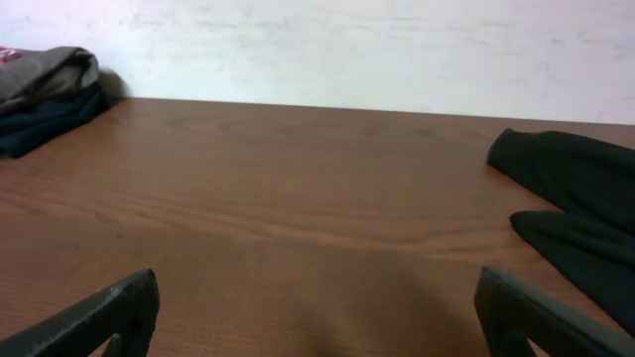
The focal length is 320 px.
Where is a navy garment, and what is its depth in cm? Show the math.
Position in the image: (32, 125)
Edges: (44, 101), (57, 135)
Size in the image = √((57 − 44)² + (135 − 101)²) = 36 px
Real size ≈ 5.3 cm
Depth = focal length × real size ÷ size in the image = 320 × 5.3 ÷ 36 = 47.1 cm
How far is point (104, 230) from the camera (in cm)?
33.5
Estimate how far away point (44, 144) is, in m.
0.488
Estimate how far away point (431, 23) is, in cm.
49.6
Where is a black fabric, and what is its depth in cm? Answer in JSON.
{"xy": [573, 169], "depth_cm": 39.4}
